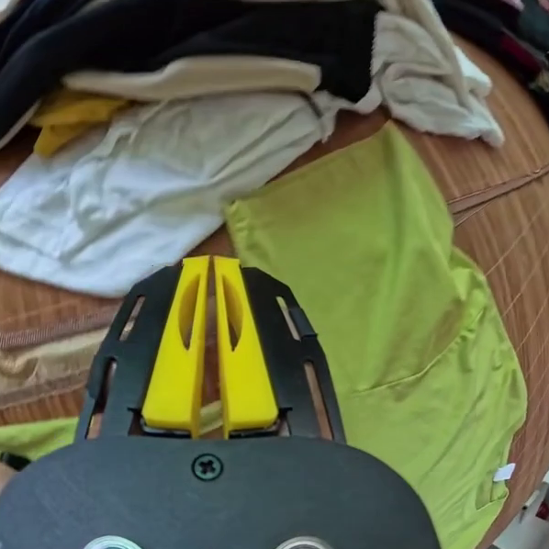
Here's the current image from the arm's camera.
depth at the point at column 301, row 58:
324 mm
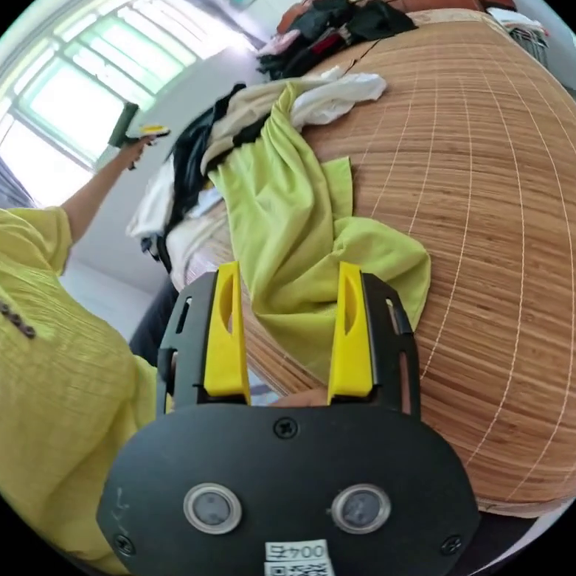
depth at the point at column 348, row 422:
48 mm
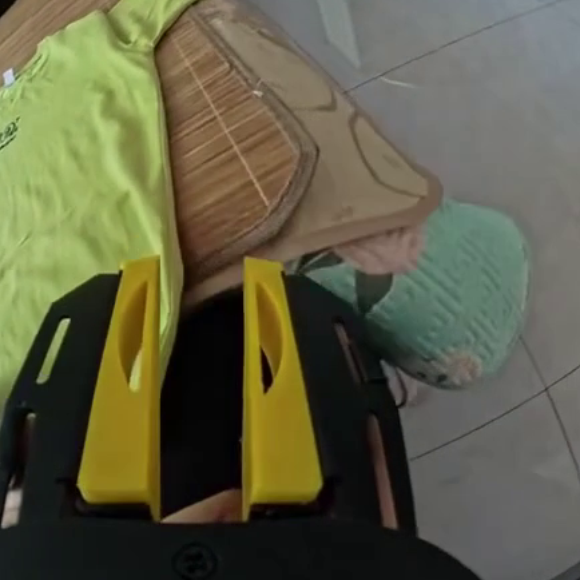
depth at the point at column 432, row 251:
316 mm
